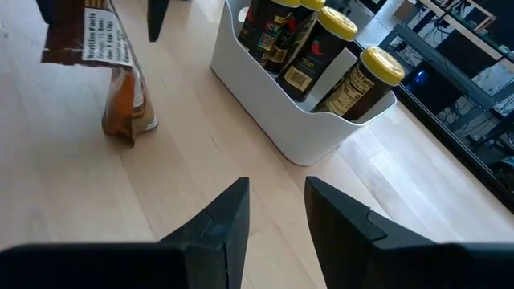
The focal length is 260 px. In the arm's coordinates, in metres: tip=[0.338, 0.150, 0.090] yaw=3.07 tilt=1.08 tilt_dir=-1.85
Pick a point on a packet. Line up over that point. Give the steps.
Packet: pixel (88, 42)
Going straight down, the gripper lands at: (215, 259)
Gap right in the image: about -0.103 m
Gap up in the image: about 0.074 m
Image right, in the arm's axes = (cos(yaw), sin(yaw)) = (cos(3.07), sin(3.07)) = (-0.997, 0.072)
Image up, in the arm's axes = (-sin(yaw), cos(yaw)) = (-0.072, -0.997)
Move = gap right * image right + gap up * image up = -0.103 * (-0.997, 0.072) + 0.074 * (-0.072, -0.997) = (0.097, -0.081) m
Target = tip + move = (0.338, 0.150) + (0.097, -0.081) = (0.435, 0.069) m
Distance to move = sqrt(0.097^2 + (-0.081)^2) = 0.126 m
Lined up before the move (within 0.02 m)? 0.126 >= 0.02, so no
